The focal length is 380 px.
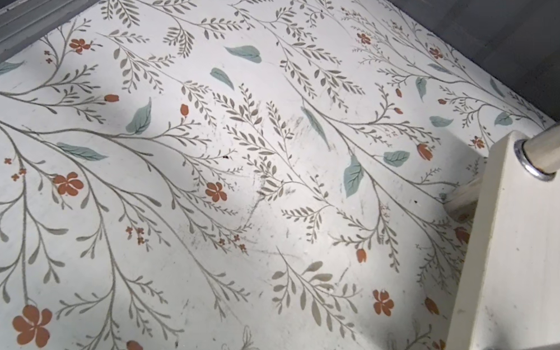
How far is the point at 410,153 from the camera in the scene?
0.348 meters

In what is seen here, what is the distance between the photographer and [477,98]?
44.2 cm

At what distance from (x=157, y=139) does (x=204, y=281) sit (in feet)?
0.312

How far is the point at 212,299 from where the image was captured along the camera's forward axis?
0.671 ft

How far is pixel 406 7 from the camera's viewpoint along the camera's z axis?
1.682 feet

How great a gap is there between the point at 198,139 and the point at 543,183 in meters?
0.226

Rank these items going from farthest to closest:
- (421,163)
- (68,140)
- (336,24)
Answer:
(336,24) > (421,163) > (68,140)

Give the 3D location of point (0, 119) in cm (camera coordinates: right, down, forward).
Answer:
(-16.5, -3.1, 20.0)

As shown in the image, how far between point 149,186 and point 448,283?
220 millimetres

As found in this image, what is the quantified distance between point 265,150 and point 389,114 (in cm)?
13.9

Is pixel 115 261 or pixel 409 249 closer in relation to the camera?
pixel 115 261

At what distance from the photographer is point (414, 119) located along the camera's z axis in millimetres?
376

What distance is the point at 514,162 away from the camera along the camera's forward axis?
27.9cm

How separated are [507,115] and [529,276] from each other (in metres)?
0.268

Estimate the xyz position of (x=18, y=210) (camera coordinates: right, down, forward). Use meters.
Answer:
(-0.140, 0.017, 0.180)

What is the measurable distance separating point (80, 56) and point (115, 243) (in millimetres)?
133

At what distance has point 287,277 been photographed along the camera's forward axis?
0.767ft

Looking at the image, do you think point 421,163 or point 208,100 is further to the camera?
point 421,163

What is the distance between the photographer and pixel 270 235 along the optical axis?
0.244 meters

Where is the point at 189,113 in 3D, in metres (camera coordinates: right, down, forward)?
(-0.066, -0.040, 0.265)

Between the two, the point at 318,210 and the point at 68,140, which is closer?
the point at 68,140

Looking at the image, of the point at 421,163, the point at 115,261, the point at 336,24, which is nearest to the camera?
the point at 115,261

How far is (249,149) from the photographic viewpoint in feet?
0.898
